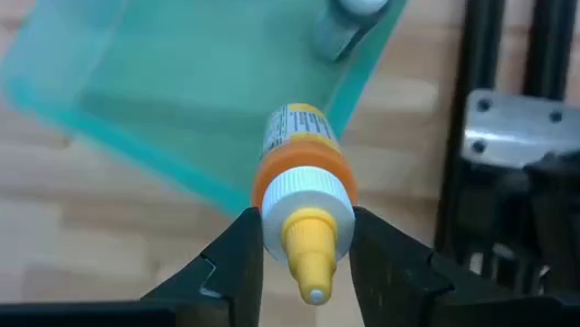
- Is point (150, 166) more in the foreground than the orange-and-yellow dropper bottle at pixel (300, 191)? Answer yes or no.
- no
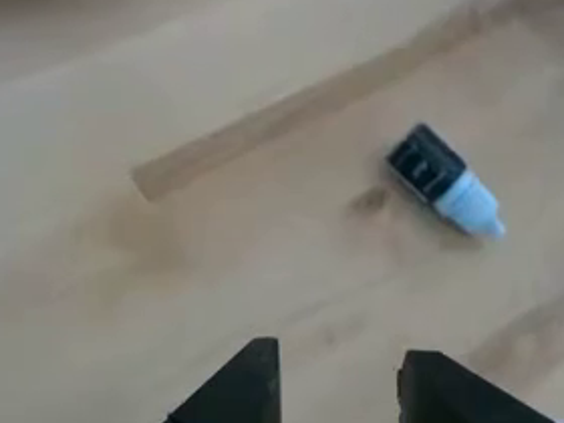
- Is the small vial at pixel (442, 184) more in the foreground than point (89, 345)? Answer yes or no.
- no
